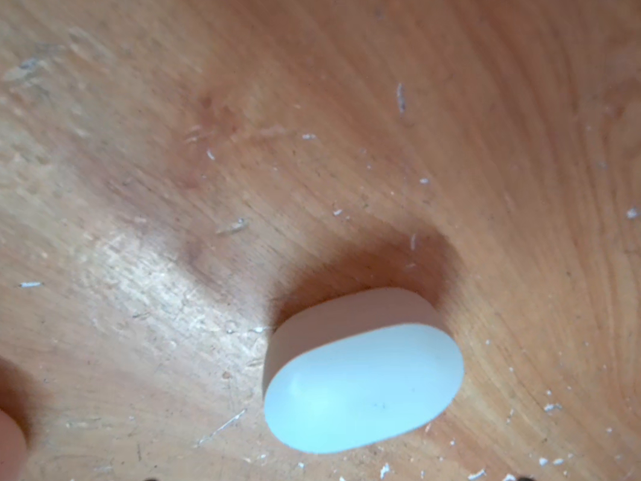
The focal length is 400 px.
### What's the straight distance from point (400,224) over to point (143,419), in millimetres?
107 millimetres

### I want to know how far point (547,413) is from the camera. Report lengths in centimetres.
16.5 centimetres

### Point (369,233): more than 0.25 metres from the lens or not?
no

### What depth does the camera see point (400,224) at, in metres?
0.123 metres

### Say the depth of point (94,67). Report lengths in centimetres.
9.8 centimetres

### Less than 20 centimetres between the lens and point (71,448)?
yes

